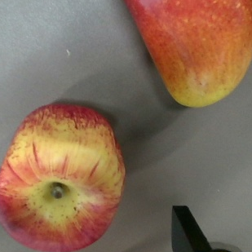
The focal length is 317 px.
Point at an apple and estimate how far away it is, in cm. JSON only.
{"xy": [59, 177], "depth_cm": 14.5}
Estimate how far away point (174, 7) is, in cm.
14.6
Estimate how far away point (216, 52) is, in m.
0.152
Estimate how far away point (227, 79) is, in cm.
16.0
